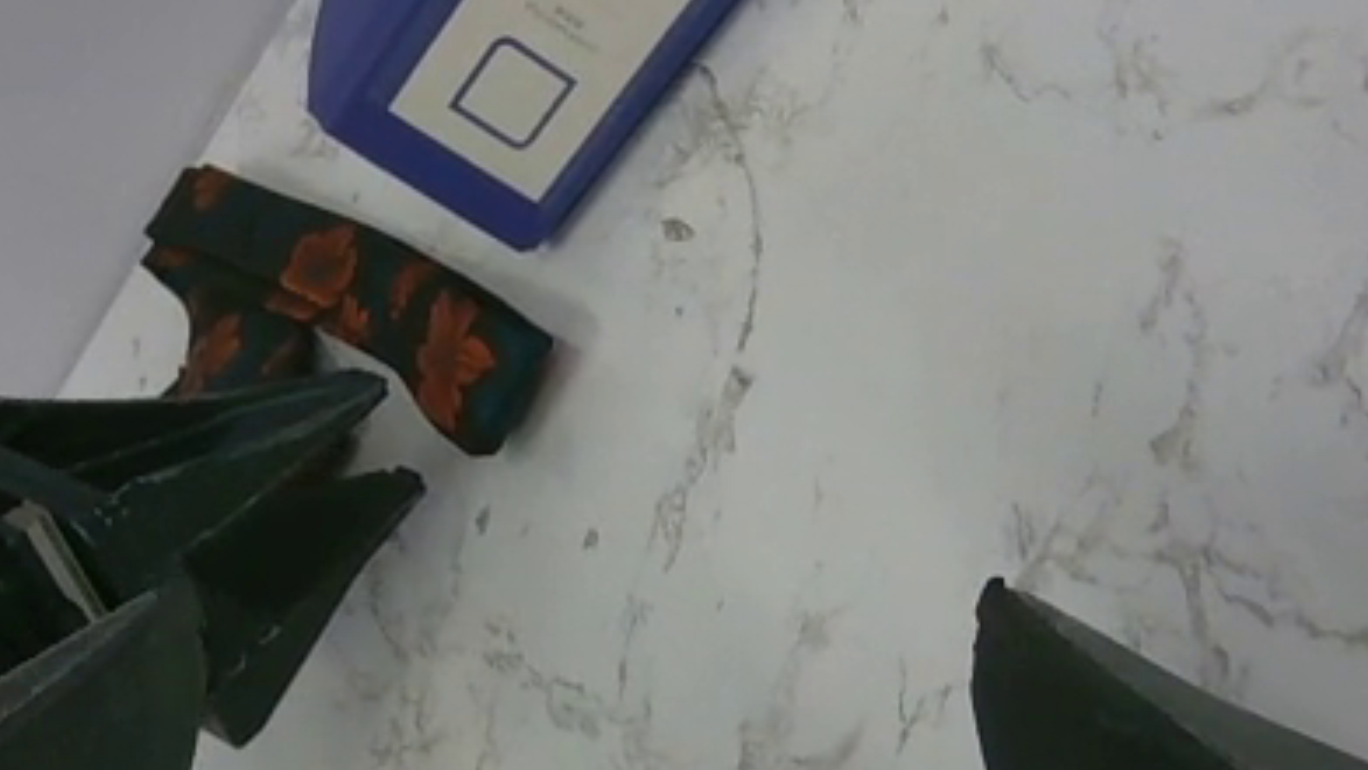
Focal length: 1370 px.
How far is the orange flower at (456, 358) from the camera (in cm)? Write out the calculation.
Actual size ≈ 3.3 cm
Edges: (439, 424), (472, 302)
Size in pixels = √((472 - 439)² + (424 - 302)²) = 126 px
Depth = focal length × actual size / size in pixels = 1370 × 3.3 / 126 = 35.9 cm
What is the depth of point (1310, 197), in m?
0.22
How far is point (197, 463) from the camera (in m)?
0.30
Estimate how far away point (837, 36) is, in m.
0.32
